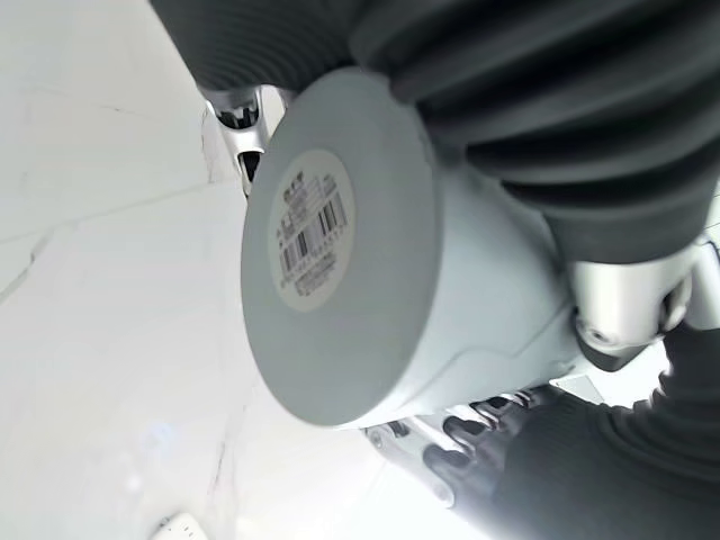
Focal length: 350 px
I want to know how far point column 268, row 257 is from the camera.

3.9 inches

Determine whether point column 667, row 468 is positioned at a distance of less than 2 inches from the camera.

no

depth from camera for point column 32, row 401

19.2 inches

